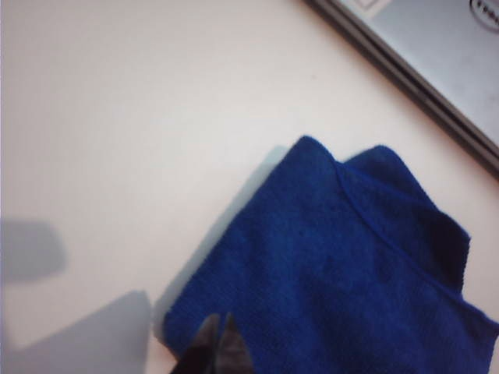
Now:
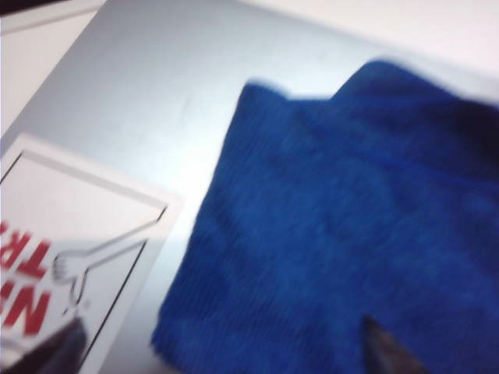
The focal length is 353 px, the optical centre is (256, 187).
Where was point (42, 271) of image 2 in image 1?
out of view
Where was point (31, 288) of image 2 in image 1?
out of view
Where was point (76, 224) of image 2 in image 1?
out of view
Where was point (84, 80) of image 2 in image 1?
out of view
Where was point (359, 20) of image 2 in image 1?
out of view
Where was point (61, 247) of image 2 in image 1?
out of view
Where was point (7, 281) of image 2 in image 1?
out of view
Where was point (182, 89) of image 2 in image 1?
out of view
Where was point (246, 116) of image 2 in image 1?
moved
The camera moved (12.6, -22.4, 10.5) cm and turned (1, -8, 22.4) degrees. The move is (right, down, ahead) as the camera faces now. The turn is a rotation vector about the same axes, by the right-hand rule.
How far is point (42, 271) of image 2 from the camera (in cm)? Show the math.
Match in image 1: out of view, so can't triangulate
Estimated depth ≈ 15.2 cm
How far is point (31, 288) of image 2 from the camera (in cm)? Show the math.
Match in image 1: out of view, so can't triangulate
Estimated depth ≈ 14.9 cm
